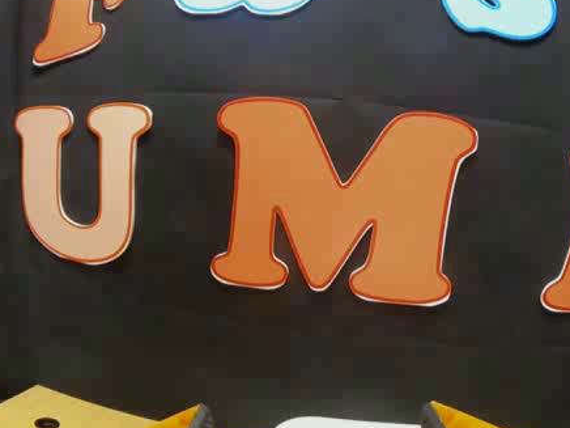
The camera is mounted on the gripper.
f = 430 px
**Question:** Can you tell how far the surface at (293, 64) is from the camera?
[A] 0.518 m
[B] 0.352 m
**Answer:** A

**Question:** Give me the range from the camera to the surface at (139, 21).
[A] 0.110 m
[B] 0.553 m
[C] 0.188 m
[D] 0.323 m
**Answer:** B

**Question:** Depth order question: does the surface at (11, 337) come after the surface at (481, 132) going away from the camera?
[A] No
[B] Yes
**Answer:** B

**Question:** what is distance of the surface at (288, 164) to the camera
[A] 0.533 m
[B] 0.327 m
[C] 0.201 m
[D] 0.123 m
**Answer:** A

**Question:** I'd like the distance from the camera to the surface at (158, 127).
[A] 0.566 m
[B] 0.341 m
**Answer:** A

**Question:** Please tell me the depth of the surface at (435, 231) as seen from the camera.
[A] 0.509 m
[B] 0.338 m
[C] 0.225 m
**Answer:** A

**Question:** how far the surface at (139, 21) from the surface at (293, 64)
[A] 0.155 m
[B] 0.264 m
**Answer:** B

